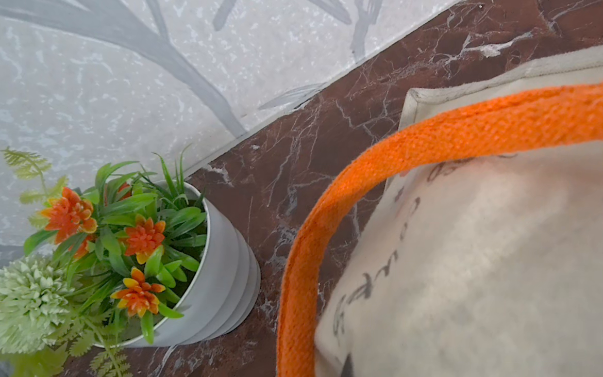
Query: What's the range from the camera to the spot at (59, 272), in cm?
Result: 29.9 cm
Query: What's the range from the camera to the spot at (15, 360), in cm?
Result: 30.7 cm
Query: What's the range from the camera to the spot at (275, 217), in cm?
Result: 42.2 cm
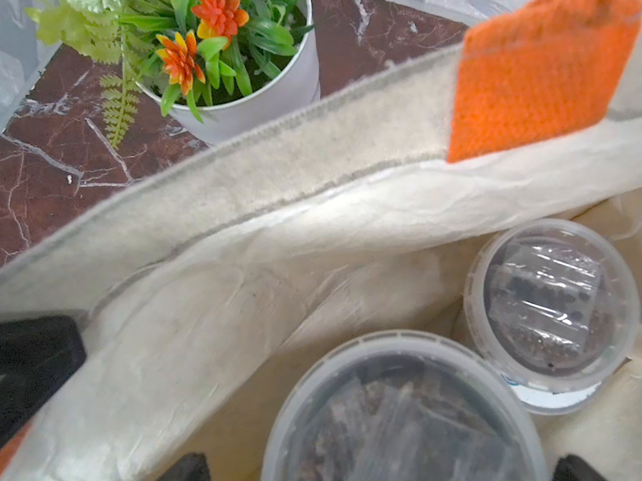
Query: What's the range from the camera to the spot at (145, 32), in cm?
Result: 25.4 cm
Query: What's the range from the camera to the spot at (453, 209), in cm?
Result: 11.4 cm
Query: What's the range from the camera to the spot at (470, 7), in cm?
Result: 38.3 cm
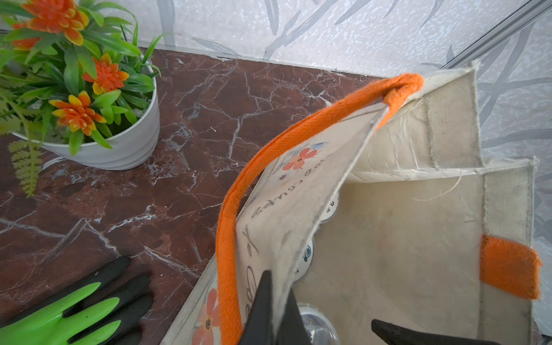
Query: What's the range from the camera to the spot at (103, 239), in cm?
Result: 24.5 cm
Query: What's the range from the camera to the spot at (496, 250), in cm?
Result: 17.9 cm
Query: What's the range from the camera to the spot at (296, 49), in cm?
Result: 46.2 cm
